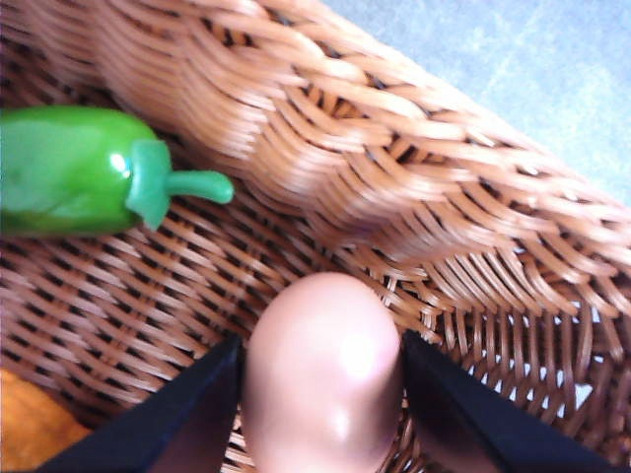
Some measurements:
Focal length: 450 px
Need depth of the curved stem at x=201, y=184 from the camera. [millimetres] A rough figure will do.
About 103 mm.
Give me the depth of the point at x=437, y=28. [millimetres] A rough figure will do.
About 147 mm.
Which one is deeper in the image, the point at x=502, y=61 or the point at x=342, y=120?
The point at x=502, y=61.
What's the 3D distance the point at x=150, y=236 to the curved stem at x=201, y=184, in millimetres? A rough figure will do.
About 41 mm.
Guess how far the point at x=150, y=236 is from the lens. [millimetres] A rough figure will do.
About 134 mm.
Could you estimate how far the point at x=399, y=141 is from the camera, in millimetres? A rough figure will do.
About 93 mm.
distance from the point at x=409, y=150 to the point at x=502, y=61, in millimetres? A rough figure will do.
About 79 mm.
